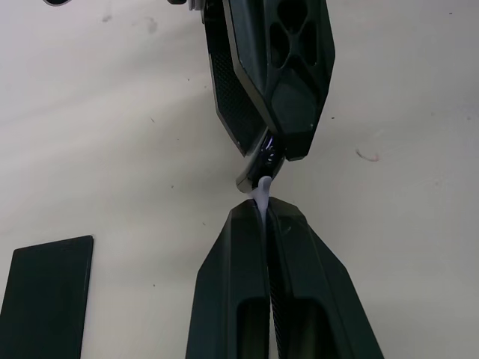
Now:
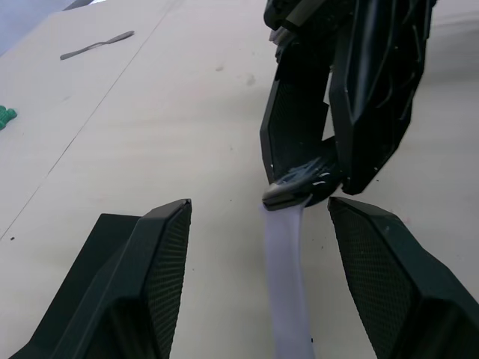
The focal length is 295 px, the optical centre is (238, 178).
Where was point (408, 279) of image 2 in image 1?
on the gripper
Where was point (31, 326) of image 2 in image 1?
out of view
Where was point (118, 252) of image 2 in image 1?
on the gripper
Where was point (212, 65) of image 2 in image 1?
[97, 15]
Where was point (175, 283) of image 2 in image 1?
on the gripper
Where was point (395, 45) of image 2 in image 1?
moved
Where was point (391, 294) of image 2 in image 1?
on the gripper
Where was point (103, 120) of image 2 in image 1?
out of view
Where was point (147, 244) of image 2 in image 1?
on the gripper
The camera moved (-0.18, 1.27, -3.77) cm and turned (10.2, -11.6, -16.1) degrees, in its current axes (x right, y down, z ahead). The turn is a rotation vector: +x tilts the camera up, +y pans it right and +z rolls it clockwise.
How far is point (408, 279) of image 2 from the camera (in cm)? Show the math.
Match in image 1: it moves with the camera, so can't triangulate
Depth by eye ≈ 5.8 cm
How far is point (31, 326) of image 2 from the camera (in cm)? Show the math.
Match in image 1: out of view, so can't triangulate
Depth by eye ≈ 20.1 cm
